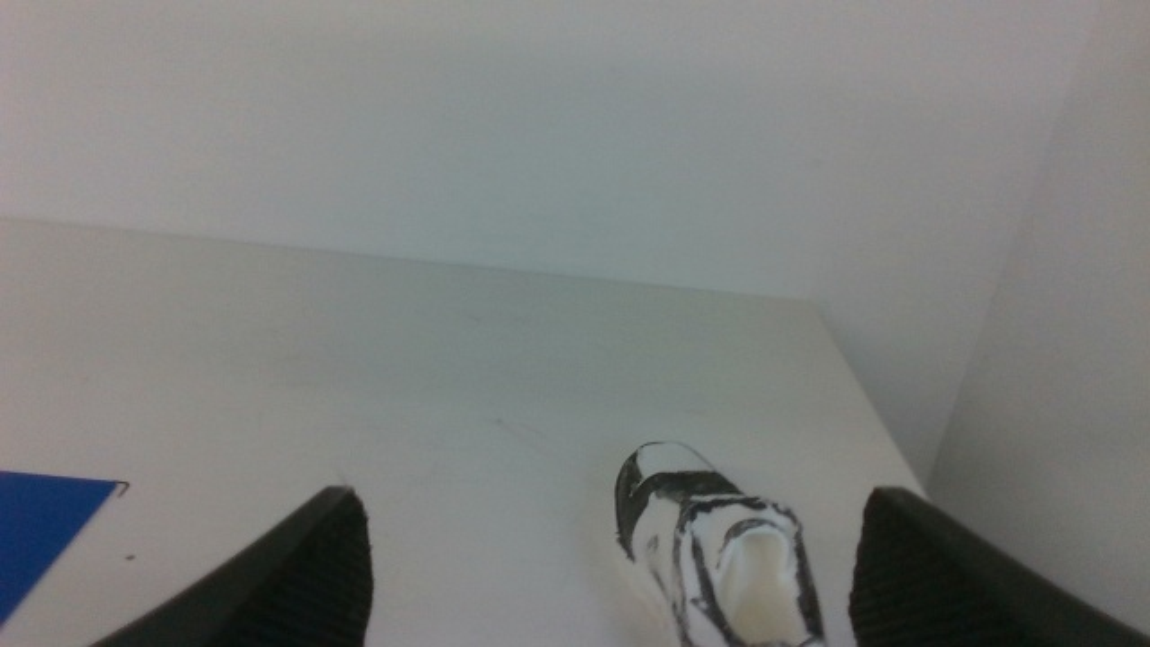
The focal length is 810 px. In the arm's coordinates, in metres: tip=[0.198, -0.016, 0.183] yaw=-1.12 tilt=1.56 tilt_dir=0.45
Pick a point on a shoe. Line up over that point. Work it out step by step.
Shoe: at (714, 547)
Where the gripper would land: below the image
Gap right in the image ≈ 0.045 m
Gap up in the image ≈ 0.129 m
Image right, in the arm's axes = (cos(yaw), sin(yaw)) = (cos(-1.12), sin(-1.12)) = (0.436, -0.900)
Image up, in the arm's axes = (-sin(yaw), cos(yaw)) = (0.900, 0.436)
Move = gap right × image right + gap up × image up = 0.045 × (0.436, -0.900) + 0.129 × (0.900, 0.436) = (0.136, 0.016) m
Goal = tip + move = (0.198, -0.016) + (0.136, 0.016) = (0.334, 0.000) m
Length of the move = √(0.136² + 0.016²) = 0.137 m
Lined up to begin with (within 0.02 m)? 0.137 ≥ 0.02, so no
